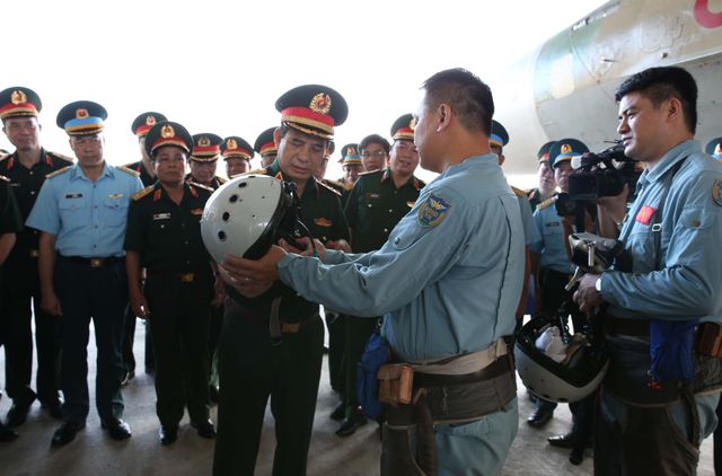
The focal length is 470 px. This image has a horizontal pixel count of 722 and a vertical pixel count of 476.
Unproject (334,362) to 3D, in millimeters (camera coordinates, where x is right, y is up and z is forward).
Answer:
(-206, -969, 3672)

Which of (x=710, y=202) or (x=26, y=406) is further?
(x=26, y=406)

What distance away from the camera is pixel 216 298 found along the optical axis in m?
2.95

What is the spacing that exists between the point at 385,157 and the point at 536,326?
2.88 metres

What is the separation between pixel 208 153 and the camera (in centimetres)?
390

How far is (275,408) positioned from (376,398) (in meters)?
0.69

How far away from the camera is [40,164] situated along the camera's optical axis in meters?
3.20

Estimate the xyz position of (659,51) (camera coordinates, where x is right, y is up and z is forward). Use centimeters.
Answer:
(216, 135, 342)

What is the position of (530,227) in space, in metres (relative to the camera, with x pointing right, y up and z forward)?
(1.08, 0.07, 3.00)

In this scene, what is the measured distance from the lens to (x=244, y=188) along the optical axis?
4.75ft

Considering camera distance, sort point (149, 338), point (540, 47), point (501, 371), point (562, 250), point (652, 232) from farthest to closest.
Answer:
point (540, 47), point (149, 338), point (562, 250), point (652, 232), point (501, 371)

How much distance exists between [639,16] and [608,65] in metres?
0.40

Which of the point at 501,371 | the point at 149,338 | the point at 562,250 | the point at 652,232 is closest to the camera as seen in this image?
the point at 501,371

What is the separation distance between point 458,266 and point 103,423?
2.62 meters

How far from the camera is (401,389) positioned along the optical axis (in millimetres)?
1237

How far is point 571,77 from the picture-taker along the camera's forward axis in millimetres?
4277

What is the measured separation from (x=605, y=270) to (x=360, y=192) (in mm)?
1984

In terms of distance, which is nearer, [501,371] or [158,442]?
[501,371]

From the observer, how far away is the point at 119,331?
2895 mm

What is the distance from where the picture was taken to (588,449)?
275cm

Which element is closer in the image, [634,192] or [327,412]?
[634,192]

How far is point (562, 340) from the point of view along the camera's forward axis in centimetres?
173

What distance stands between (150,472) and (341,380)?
140cm
